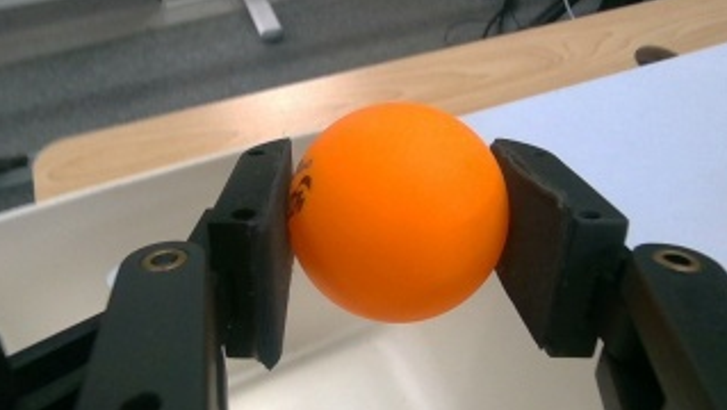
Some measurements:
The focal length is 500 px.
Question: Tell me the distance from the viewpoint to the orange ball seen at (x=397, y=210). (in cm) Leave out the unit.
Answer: 9.2

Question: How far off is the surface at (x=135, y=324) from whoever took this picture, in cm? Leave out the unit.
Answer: 6.2

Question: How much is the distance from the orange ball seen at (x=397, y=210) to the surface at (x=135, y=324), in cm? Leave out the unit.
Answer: 4.9

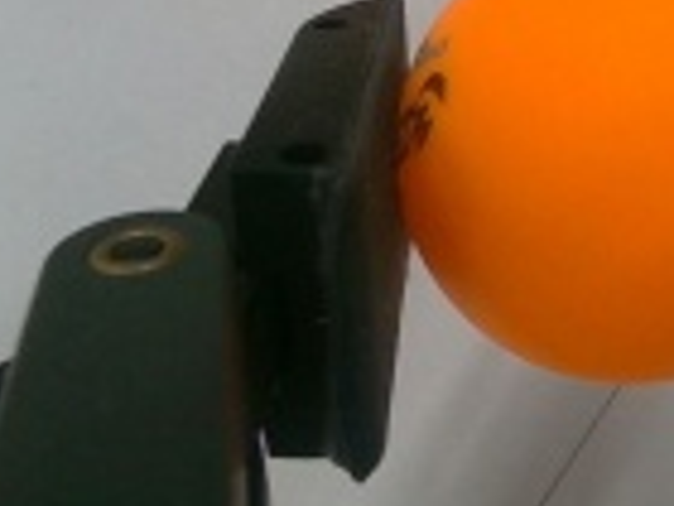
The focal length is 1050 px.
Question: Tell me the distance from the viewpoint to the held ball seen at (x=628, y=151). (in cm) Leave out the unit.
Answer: 8.2

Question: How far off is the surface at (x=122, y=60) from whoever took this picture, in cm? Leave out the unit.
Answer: 17.3

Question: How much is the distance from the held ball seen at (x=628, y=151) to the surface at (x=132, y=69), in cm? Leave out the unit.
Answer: 10.7

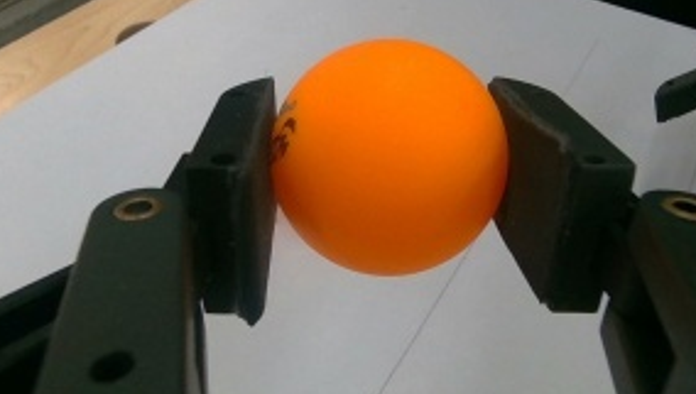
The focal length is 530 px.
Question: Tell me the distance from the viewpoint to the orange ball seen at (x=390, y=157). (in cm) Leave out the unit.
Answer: 9.0

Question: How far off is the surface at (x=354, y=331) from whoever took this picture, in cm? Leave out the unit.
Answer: 25.8

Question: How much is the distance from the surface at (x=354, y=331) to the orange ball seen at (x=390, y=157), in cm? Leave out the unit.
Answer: 18.3

